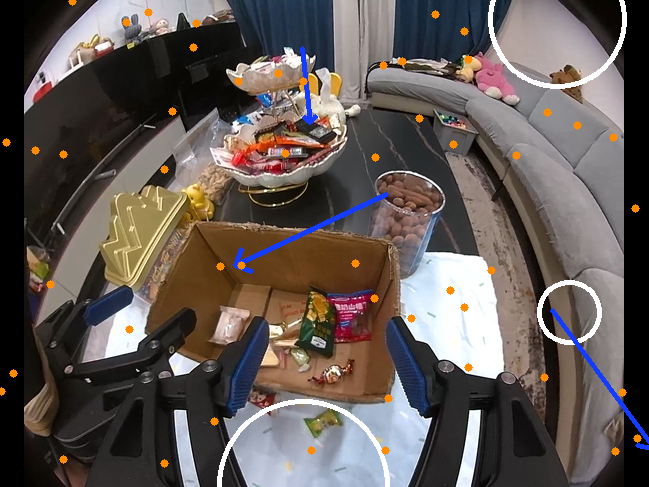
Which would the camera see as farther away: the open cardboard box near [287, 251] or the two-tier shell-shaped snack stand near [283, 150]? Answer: the two-tier shell-shaped snack stand
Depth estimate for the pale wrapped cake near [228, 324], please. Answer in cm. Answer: 28.8 centimetres
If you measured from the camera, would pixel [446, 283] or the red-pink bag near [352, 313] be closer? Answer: the red-pink bag near [352, 313]
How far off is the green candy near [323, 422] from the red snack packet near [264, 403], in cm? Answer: 7.8 centimetres
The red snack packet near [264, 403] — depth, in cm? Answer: 24.7 centimetres
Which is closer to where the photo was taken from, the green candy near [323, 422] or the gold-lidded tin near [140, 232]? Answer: the green candy
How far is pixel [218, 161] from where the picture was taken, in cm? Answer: 38.6 centimetres
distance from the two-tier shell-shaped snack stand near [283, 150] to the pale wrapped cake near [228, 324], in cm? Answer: 31.0 centimetres
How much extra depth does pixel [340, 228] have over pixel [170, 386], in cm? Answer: 36.5 centimetres
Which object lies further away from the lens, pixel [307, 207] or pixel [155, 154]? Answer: pixel [155, 154]
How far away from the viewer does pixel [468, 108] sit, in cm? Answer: 113.9 centimetres
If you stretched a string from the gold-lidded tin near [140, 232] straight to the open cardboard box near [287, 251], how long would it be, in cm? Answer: 25.6 centimetres
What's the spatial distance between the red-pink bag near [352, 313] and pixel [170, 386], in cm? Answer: 23.5 centimetres
